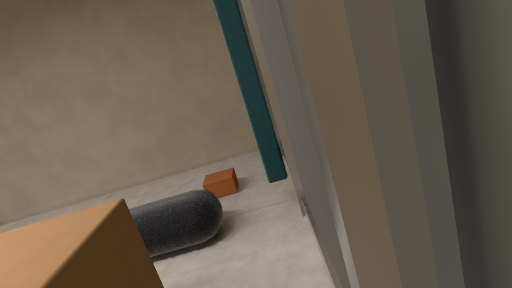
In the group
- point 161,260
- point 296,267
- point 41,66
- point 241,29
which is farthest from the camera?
point 41,66

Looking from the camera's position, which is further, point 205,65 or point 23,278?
point 205,65

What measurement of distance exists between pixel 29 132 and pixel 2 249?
3271mm

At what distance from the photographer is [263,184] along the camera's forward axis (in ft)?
9.648

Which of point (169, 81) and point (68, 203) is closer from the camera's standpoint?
point (169, 81)

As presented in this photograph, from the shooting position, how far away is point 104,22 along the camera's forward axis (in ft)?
11.859

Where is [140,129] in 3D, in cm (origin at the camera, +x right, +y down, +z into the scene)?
(-147.1, -18.5, 395.6)

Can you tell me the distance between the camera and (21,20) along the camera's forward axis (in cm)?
358.9

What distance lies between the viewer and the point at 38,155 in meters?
4.015

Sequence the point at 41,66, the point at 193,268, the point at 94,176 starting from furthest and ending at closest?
1. the point at 94,176
2. the point at 41,66
3. the point at 193,268

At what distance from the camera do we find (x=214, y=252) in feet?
6.856

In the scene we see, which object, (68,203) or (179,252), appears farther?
(68,203)

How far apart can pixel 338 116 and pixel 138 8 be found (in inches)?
156.36

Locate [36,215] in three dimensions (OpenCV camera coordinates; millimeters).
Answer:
(-2982, 971, 4221)

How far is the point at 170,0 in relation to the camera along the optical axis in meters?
3.569

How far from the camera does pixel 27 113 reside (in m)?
3.870

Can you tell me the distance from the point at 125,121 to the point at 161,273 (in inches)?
95.64

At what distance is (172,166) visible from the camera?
4.096 meters

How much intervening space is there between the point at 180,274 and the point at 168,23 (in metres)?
2.841

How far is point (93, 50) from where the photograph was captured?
3693 millimetres

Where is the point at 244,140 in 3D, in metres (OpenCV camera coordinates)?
(-0.149, -0.045, 4.026)

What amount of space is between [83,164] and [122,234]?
3164mm

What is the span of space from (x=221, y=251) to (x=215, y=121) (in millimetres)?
2146
